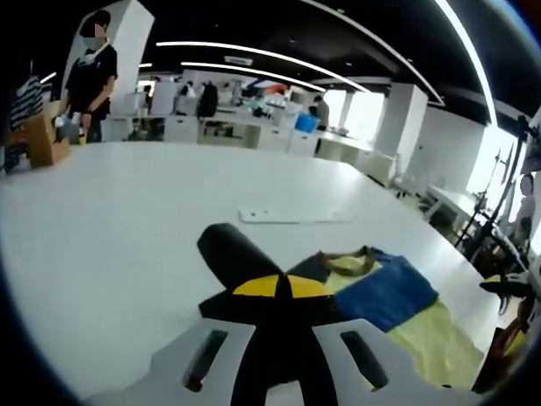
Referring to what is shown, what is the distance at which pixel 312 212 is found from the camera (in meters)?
0.474

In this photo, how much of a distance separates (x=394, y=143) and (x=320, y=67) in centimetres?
308.1

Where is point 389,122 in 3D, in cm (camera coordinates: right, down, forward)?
(282.3, -192.0, 342.9)

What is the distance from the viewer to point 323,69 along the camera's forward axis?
4.184 m

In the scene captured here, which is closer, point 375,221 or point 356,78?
point 375,221

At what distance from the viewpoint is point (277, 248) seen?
1.086 ft

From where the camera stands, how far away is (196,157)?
669 millimetres

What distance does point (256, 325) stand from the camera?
0.064 meters

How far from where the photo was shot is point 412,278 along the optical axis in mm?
287

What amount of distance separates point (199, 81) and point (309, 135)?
5.214 meters

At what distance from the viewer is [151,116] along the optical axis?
1612mm

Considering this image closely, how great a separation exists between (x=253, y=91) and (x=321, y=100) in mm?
2510

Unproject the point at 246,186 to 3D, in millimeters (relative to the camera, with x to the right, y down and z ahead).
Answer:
(-68, -49, 531)

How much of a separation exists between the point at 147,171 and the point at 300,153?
6.972 ft

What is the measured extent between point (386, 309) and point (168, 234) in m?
0.398

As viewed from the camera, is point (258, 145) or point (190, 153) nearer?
point (190, 153)

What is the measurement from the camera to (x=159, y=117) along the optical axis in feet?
5.372

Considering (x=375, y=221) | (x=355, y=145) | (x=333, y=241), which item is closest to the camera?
(x=333, y=241)

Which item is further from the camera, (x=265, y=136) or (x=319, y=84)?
(x=319, y=84)

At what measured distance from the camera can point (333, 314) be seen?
0.229 ft

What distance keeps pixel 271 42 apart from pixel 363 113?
134.86 inches

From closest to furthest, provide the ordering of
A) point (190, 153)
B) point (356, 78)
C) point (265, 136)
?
point (190, 153) < point (265, 136) < point (356, 78)

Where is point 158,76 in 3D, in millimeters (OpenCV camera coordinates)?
(-3712, -4042, 4115)
